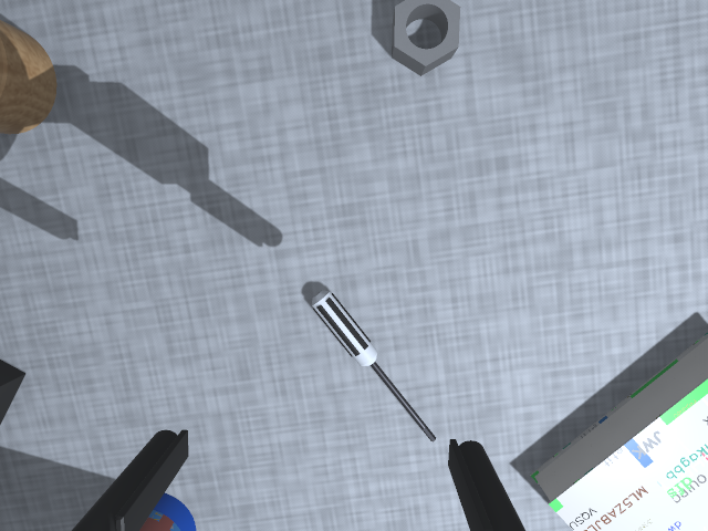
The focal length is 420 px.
Which way to the nut seen at [430, 12] from the tool tip, left or right?
(A) left
(B) right

B

Is the screwdriver seen at [357, 344] within a radius of 4.2 centimetres around the gripper fingertips?
(A) No
(B) Yes

A

With respect to the gripper, is the spot at pixel [498, 447] located on the left or on the right?
(A) left
(B) right

B

How far ahead along the tool axis is the nut seen at [430, 12] from the TCP?
(A) 33.7 centimetres
(B) 19.0 centimetres
(C) 10.7 centimetres

C

How far am I from the spot at pixel [243, 110], measured at the fingertips?
(A) 18.0 centimetres
(B) 6.1 centimetres
(C) 10.5 centimetres
(D) 30.8 centimetres

A

Where is the nut seen at [430, 12] vertically relative to where my hand is pointing, in the wrist camera image?
(A) 17.4 centimetres down
(B) 17.4 centimetres up

B

